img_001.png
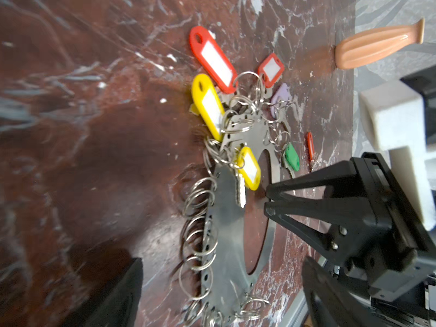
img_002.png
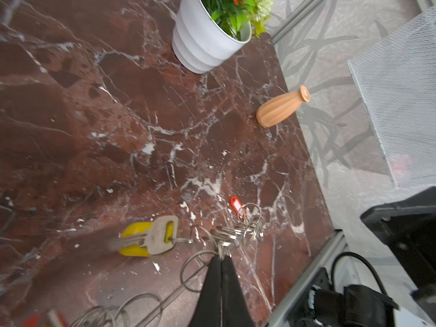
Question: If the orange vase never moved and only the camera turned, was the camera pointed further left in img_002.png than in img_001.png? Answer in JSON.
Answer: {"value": "no"}

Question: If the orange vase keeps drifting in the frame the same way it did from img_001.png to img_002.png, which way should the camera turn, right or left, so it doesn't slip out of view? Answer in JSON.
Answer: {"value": "left"}

